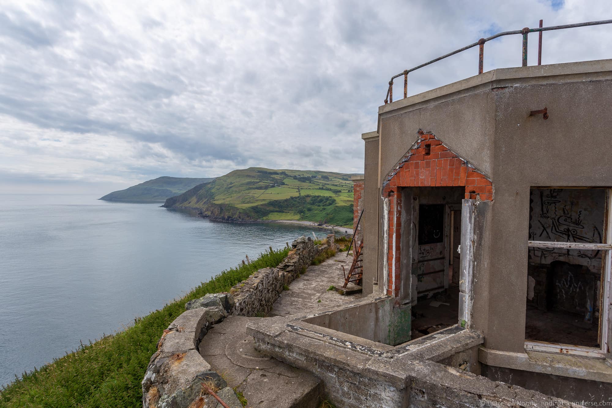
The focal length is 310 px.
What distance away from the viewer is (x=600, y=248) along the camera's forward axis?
3.46 meters

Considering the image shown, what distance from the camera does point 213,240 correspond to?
60344mm

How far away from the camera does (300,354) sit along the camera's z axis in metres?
3.27

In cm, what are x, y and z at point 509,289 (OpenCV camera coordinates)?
(240, 101, 362)

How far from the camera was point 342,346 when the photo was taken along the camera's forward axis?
3188mm

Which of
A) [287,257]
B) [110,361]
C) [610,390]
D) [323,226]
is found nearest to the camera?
[610,390]

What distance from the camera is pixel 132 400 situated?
396 centimetres

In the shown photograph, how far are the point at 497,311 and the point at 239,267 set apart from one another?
9486 mm

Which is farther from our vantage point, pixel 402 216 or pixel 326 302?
pixel 326 302

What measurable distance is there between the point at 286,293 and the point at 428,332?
15.1 ft

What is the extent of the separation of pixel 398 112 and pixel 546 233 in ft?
16.2

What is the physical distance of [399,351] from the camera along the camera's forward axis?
3.16 metres

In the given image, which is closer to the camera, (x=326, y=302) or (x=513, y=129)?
(x=513, y=129)

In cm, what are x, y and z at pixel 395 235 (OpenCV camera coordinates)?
(150, 53, 512)

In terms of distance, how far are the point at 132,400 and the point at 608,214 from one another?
623cm

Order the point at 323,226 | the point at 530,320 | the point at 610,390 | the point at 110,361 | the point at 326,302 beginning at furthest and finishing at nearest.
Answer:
the point at 323,226 → the point at 326,302 → the point at 530,320 → the point at 110,361 → the point at 610,390

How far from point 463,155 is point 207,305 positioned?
446cm

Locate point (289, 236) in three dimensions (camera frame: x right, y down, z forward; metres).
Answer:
(-3.39, 6.60, 62.25)

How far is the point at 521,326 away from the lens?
3.63 metres

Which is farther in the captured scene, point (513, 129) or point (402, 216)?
point (402, 216)

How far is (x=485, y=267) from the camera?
371cm

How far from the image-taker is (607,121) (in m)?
3.26

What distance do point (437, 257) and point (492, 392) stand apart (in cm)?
551
